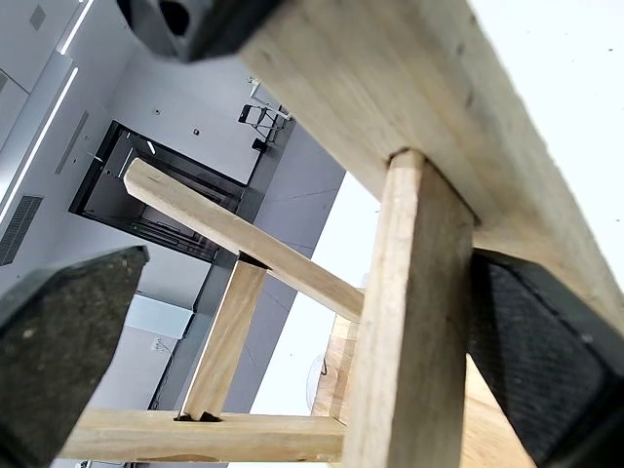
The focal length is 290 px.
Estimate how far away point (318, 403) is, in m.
0.309
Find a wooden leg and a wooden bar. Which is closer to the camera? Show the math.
Wooden leg: pixel (410, 355), depth ≈ 6.0 cm
Wooden bar: pixel (176, 200), depth ≈ 17.0 cm
Depths: 6.0 < 17.0
Closer: wooden leg
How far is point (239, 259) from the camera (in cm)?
20.1
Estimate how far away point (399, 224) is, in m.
0.066
